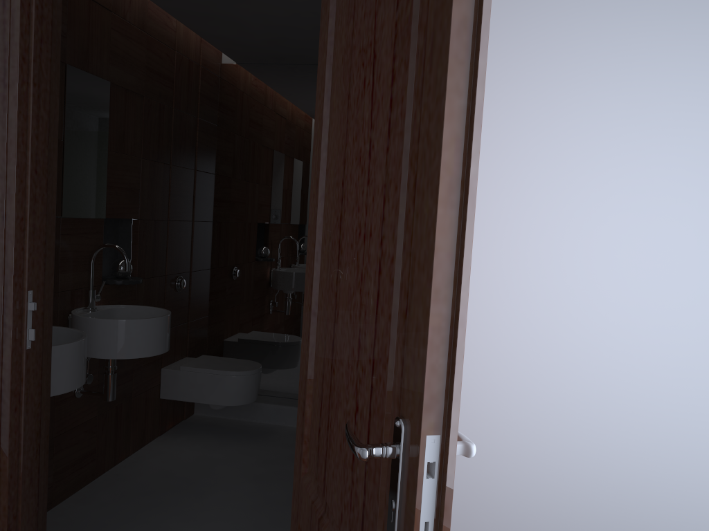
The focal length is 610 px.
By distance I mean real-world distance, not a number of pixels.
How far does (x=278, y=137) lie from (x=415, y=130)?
3.46 meters

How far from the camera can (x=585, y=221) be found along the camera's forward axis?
3.95 feet

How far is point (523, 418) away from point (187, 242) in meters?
2.91

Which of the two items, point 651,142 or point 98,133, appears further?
point 98,133

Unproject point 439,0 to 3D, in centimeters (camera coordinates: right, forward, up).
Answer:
(8, 61, 26)

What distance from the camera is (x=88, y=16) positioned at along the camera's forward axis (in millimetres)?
2662

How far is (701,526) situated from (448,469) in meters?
0.88

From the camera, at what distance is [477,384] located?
49.5 inches

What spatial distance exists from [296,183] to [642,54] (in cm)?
298

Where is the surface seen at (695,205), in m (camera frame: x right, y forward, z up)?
(0.65, 1.17, 0.11)

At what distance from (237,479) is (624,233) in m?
2.48

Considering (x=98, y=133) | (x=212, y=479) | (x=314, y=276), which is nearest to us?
(x=314, y=276)

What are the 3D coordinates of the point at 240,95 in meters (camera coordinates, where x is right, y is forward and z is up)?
(-0.75, 4.03, 1.12)

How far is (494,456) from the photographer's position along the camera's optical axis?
126cm

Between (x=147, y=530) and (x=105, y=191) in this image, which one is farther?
(x=105, y=191)

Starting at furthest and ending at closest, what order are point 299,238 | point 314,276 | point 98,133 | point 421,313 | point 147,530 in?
point 299,238, point 98,133, point 147,530, point 314,276, point 421,313

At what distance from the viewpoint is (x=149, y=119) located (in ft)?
10.6

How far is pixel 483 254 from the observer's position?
4.07 ft

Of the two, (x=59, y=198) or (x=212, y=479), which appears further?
(x=212, y=479)

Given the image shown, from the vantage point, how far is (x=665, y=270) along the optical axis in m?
1.18

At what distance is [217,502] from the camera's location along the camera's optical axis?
2.83 meters

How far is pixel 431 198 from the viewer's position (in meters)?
0.61

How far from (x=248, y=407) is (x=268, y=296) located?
0.73 m
